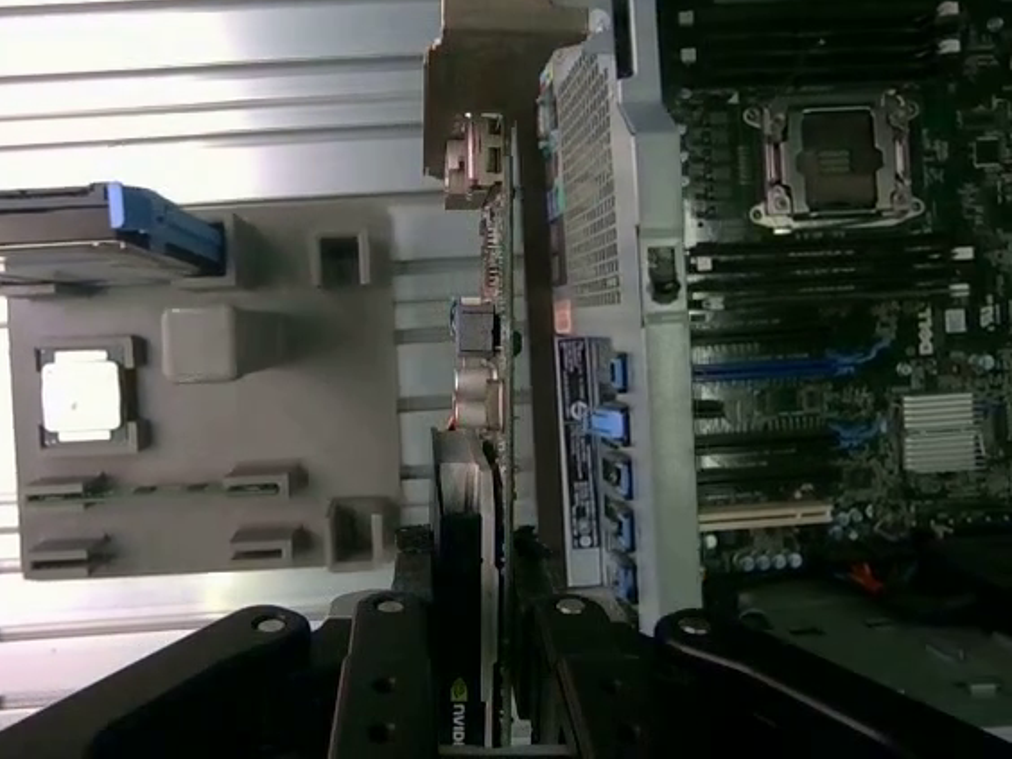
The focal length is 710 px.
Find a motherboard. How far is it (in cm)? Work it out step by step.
Location: (846, 153)
Edge pixels: (836, 3), (840, 552)
Apparent size = √((840 − 836)² + (552 − 3)²) = 549 px
True size ≈ 31.1 cm
Distance from the camera = focal length × true size ÷ apparent size = 710 × 31.1 ÷ 549 = 40.2 cm
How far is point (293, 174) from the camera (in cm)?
41.1
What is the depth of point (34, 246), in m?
0.252
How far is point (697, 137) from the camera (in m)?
0.396
